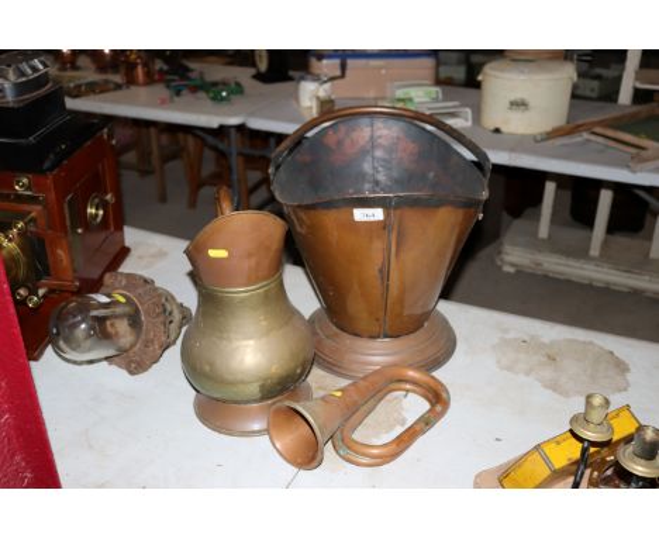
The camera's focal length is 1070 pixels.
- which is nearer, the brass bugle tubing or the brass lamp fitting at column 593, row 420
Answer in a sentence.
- It's the brass lamp fitting.
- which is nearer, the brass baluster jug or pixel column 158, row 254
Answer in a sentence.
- It's the brass baluster jug.
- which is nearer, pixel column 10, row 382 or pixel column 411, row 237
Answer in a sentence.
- It's pixel column 10, row 382.
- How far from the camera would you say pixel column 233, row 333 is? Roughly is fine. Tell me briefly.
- Around 5 ft.
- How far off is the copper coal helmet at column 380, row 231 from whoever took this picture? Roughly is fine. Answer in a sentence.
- The camera is 5 ft from the copper coal helmet at column 380, row 231.
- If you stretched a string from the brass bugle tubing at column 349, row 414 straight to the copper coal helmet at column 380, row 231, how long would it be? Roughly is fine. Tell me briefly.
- approx 1 ft
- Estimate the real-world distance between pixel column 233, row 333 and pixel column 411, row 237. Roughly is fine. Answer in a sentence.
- I'd say 1 ft.
